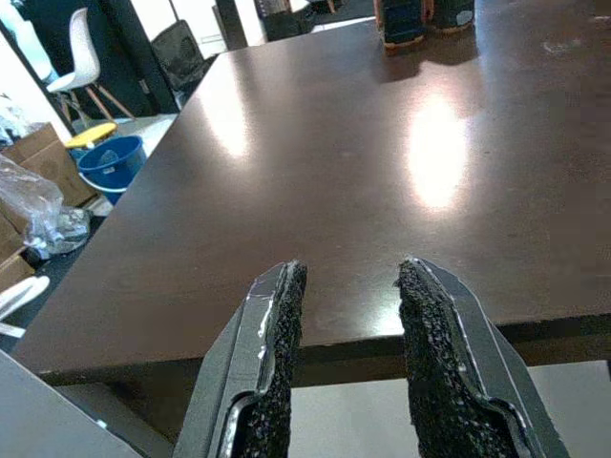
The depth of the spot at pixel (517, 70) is 0.40 metres.
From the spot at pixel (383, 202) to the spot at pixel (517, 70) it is 0.25 metres.
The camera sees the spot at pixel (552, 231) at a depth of 0.22 metres.
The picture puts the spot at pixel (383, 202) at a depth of 0.28 metres.
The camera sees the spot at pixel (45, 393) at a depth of 0.21 metres.
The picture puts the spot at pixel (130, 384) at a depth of 0.24 metres.
